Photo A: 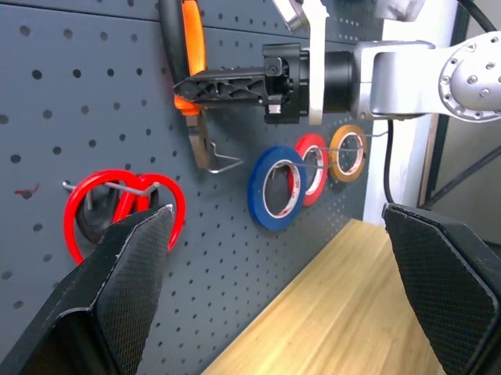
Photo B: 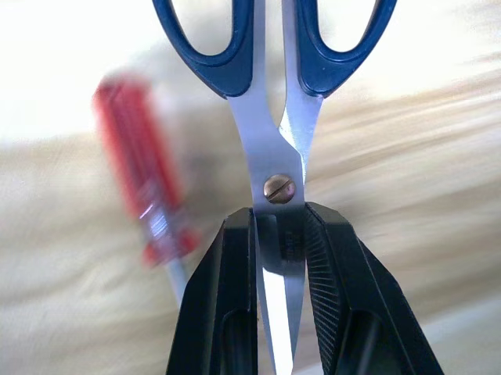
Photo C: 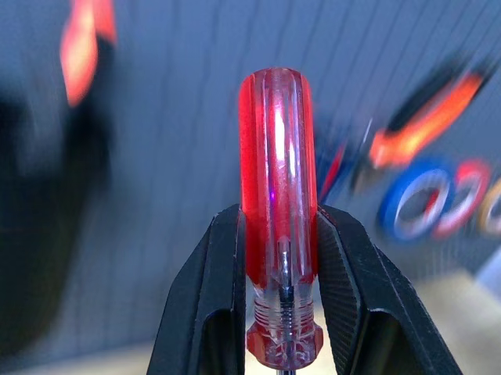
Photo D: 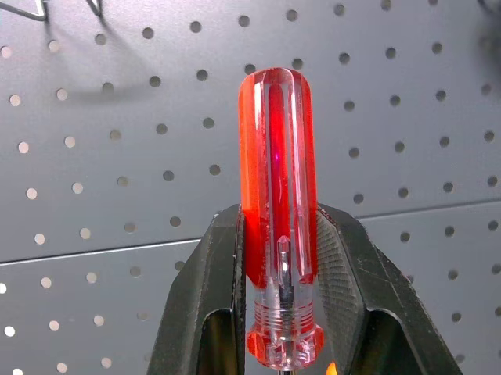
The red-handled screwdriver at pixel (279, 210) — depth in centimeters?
around 8.9 centimeters
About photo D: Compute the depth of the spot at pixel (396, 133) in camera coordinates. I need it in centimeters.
around 17.7 centimeters
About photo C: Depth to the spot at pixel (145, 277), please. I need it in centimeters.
around 30.5 centimeters
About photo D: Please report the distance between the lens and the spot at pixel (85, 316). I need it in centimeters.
around 18.7 centimeters
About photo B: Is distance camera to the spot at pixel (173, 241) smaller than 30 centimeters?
yes
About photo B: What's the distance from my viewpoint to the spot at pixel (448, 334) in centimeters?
around 15.4 centimeters
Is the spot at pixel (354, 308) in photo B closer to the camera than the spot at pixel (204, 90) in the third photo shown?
yes
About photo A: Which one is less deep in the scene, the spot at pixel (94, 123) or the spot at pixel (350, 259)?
the spot at pixel (94, 123)
